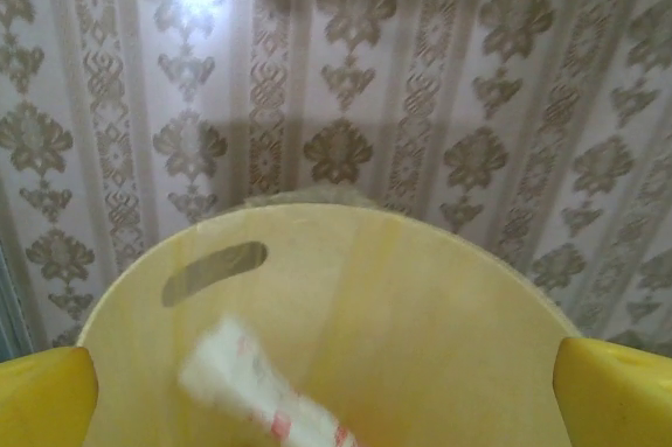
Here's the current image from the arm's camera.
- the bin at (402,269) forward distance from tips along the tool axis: 22.1cm
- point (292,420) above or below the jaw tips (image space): below
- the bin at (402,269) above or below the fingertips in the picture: above
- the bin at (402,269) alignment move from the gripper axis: 6.6cm right and 12.8cm down
